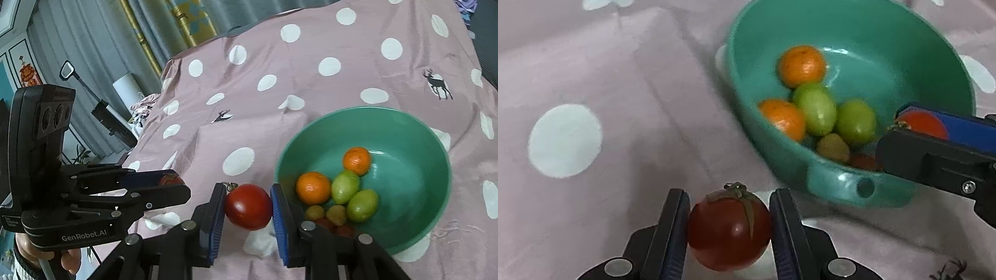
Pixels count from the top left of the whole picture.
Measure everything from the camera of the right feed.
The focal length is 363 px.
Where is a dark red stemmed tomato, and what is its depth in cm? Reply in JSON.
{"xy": [728, 235], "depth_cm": 10.3}
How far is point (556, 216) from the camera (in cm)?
24.2
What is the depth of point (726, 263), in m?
0.104
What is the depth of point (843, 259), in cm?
8.0
